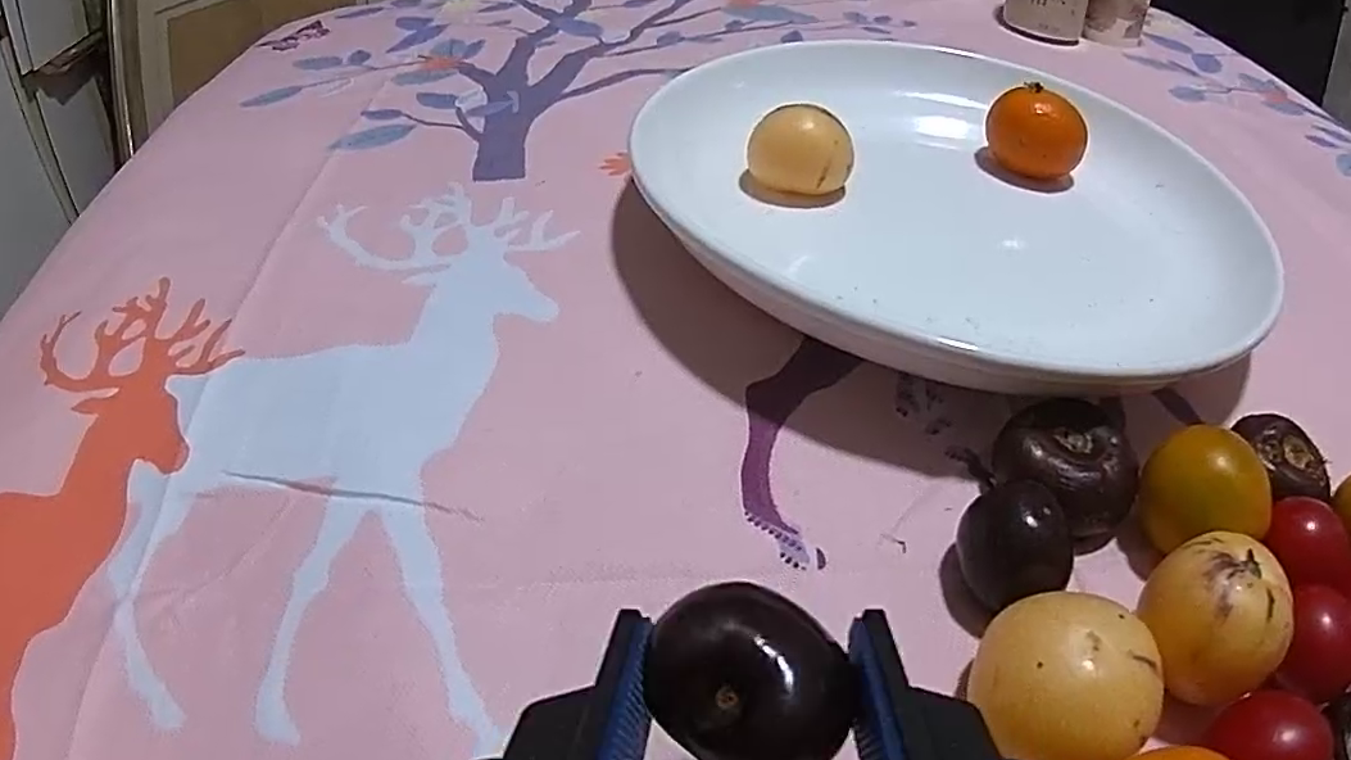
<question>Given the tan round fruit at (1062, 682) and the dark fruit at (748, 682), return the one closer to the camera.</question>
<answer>dark fruit</answer>
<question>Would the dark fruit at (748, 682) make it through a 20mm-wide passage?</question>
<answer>No</answer>
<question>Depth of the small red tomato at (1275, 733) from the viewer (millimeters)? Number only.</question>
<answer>133</answer>
